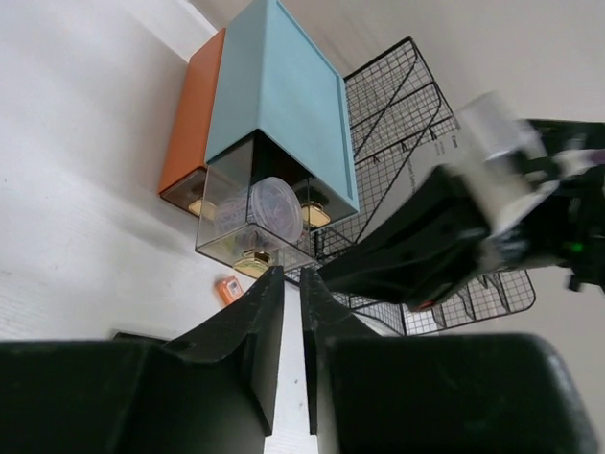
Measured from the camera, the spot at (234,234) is 281 mm away.
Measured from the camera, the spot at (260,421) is 81 mm away.
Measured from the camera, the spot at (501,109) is 208 mm away.
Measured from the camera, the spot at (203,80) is 434 mm away.
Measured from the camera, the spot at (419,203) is 256 mm away.
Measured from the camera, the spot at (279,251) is 306 mm away.
